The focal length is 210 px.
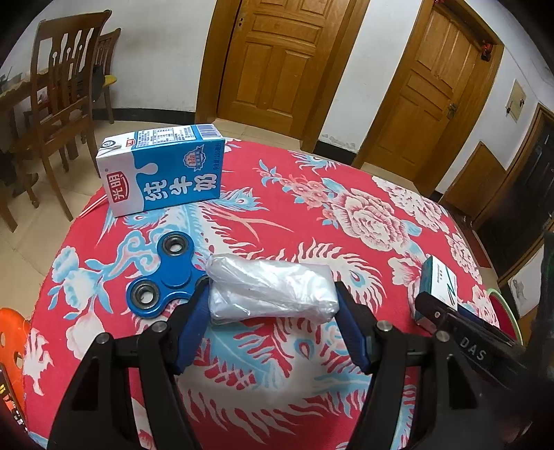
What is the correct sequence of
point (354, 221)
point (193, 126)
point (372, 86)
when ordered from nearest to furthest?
point (193, 126) → point (354, 221) → point (372, 86)

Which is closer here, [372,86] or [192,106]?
[372,86]

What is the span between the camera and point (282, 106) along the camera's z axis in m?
1.560

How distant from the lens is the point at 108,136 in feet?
3.972

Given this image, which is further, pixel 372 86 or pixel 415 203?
pixel 372 86

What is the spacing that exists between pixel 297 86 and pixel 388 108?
0.737m

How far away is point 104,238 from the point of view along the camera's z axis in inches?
5.40

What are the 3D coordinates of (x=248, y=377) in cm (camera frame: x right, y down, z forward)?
(-1.6, 9.0, 10.5)

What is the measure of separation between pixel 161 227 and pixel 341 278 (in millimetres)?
160

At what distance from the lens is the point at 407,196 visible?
0.327 m

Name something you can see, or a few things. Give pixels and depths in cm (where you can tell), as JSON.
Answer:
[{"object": "crumpled clear plastic bag", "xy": [272, 293]}, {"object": "blue-and-white milk carton", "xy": [163, 170], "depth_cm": 15.1}, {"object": "blue fidget spinner", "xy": [166, 275], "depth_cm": 12.7}, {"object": "orange plastic stool", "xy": [14, 332]}]

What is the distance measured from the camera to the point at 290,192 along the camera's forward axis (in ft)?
0.776

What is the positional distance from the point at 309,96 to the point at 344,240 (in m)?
1.649

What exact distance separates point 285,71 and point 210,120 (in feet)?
2.491

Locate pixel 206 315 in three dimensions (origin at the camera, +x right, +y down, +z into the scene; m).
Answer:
(-0.035, 0.044, 0.098)

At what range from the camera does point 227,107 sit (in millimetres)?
1626

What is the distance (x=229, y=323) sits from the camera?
12.6cm

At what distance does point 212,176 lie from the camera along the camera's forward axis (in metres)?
0.179
